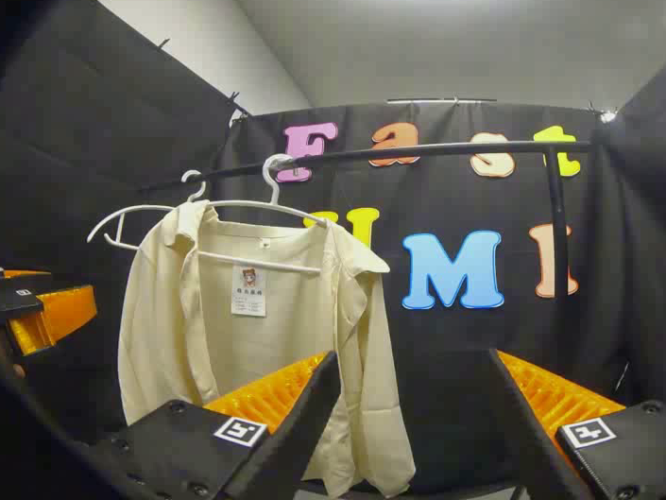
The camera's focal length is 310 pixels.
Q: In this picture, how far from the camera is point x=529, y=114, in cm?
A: 97.5 centimetres, roughly.
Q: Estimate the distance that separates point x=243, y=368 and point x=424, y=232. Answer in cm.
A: It's about 78.0 centimetres.
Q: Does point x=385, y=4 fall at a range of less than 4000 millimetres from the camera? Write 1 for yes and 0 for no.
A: 1
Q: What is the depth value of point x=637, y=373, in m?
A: The depth is 0.475 metres.
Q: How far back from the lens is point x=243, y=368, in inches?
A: The depth is 16.7 inches.
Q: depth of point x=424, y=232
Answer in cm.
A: Roughly 99.1 centimetres.
